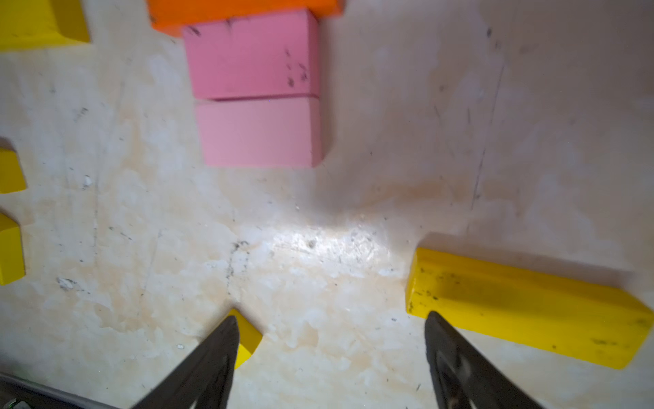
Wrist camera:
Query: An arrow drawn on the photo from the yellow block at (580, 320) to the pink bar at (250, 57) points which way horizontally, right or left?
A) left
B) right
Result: A)
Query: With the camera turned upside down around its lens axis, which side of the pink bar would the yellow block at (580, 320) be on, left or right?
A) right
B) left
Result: B)
